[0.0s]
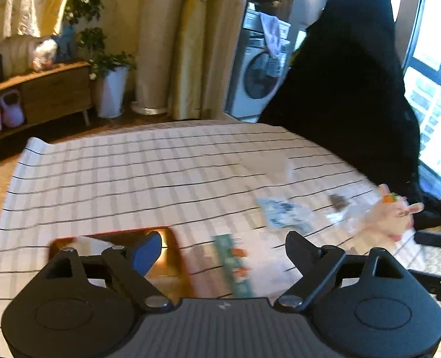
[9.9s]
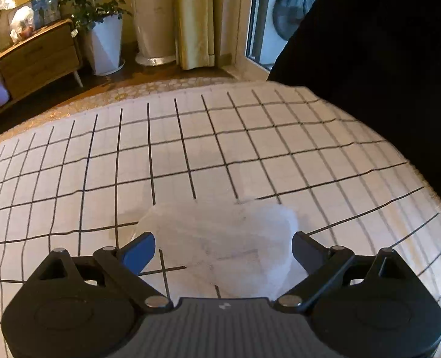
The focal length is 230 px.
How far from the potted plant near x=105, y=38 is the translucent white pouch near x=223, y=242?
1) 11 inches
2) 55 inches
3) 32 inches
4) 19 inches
2
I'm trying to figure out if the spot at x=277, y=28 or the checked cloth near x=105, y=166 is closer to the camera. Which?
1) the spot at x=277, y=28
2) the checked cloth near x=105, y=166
2
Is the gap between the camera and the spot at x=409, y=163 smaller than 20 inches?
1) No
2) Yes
2
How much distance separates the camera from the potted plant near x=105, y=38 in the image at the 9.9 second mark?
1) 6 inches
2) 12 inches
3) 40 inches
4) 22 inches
3
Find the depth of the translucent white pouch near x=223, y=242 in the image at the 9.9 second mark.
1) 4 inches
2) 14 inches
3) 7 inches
3
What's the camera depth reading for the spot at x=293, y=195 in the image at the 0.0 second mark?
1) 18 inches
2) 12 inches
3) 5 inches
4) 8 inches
1
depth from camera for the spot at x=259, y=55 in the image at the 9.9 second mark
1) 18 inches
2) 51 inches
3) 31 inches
2
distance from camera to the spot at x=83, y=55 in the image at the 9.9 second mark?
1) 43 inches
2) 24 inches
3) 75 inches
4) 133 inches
1
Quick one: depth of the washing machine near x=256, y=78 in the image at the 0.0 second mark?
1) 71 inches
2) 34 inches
1
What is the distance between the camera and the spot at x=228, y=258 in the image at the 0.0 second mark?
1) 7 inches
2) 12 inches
2
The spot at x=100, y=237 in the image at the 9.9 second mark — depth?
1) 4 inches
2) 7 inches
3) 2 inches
2
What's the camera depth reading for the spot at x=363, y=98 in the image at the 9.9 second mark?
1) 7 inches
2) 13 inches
2
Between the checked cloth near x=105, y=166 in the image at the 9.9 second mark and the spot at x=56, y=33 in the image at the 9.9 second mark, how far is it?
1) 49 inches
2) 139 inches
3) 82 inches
1
